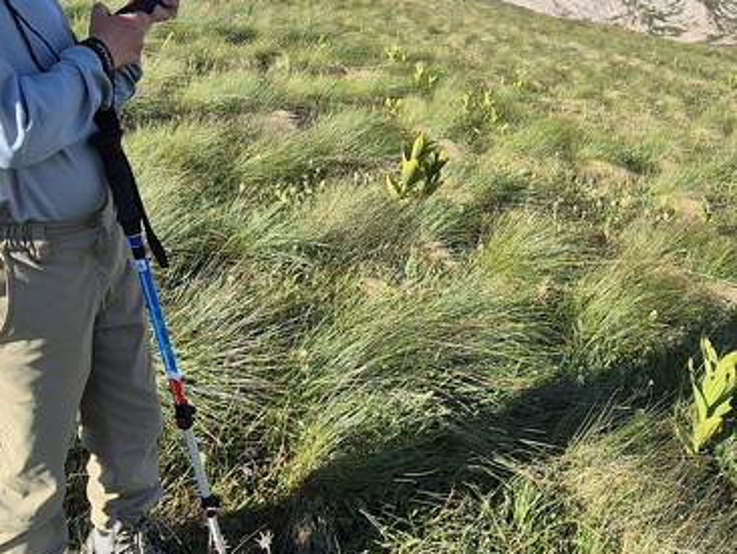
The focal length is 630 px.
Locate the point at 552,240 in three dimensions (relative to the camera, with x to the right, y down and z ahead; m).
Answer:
(1.25, -0.28, 4.27)

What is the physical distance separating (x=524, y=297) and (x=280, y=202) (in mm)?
1697

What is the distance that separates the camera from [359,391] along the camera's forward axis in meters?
2.92

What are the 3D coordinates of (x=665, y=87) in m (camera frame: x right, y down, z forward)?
(6.68, -4.31, 13.42)

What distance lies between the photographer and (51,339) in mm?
1810

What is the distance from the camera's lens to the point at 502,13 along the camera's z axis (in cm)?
2422

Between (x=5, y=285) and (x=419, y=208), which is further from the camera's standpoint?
(x=419, y=208)

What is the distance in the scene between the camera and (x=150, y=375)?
7.38ft

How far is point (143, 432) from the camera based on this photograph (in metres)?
2.25

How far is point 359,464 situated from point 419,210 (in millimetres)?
2255

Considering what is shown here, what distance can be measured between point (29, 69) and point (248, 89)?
4.83 metres

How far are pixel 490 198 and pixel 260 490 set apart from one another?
328 cm

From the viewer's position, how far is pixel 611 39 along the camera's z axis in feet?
76.7

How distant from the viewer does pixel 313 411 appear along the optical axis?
2891mm

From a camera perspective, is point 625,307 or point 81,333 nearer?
point 81,333

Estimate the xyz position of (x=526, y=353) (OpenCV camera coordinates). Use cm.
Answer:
(83, 36, 340)

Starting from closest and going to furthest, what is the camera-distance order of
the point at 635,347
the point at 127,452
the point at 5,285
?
the point at 5,285 → the point at 127,452 → the point at 635,347

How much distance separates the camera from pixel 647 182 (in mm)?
6515

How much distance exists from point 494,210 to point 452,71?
570 cm

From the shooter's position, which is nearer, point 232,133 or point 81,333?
point 81,333

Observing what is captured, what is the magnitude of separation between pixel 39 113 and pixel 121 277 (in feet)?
2.27

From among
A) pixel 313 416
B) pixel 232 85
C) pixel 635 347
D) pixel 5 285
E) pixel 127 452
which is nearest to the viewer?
pixel 5 285

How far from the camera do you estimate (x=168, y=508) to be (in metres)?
2.61
